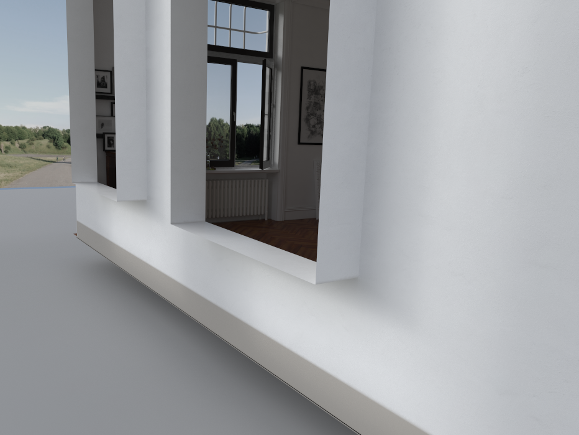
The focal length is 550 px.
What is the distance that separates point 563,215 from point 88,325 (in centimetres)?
480

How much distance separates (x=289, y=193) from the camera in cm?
979

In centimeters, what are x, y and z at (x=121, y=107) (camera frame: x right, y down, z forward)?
(-158, -103, 523)

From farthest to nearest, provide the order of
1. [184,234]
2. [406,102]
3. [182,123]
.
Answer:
[184,234], [182,123], [406,102]

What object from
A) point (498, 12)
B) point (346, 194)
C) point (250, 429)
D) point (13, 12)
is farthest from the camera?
point (13, 12)

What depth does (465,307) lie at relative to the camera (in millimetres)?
2433

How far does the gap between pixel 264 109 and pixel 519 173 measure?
699 cm

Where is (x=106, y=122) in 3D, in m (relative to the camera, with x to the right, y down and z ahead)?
(-2.53, -1.31, 7.72)

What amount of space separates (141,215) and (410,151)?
12.1ft

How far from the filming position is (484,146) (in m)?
2.31

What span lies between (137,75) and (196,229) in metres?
1.96

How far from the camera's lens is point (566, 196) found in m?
2.03

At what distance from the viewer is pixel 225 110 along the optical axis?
911 centimetres

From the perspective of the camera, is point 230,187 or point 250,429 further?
point 230,187

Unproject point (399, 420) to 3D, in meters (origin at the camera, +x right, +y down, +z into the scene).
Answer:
(0.57, 1.05, 2.81)

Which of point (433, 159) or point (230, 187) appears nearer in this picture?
point (433, 159)

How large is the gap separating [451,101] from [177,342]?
12.3ft

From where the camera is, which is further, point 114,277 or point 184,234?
point 114,277

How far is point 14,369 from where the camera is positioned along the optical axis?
4558mm

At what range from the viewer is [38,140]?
10.4m

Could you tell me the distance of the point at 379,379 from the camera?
291cm

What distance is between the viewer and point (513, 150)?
220 centimetres

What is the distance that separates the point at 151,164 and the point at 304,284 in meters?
2.56
